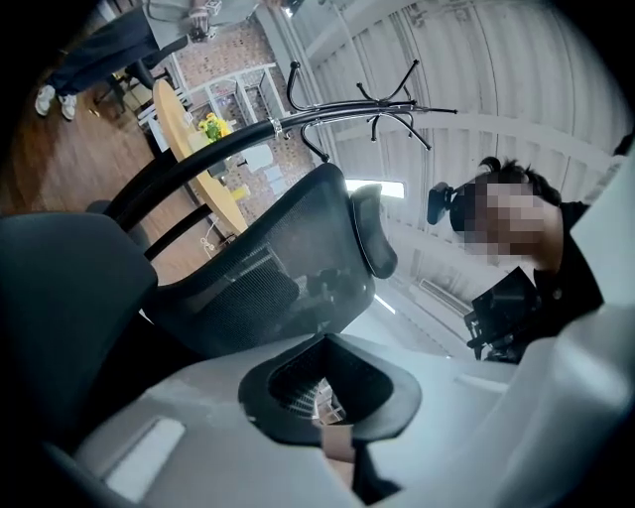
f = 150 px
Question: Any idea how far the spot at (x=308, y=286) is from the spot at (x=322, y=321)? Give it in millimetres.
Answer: 136 mm

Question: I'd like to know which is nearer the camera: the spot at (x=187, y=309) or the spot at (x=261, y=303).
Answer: the spot at (x=187, y=309)

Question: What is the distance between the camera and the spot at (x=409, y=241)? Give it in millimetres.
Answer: 2107 mm

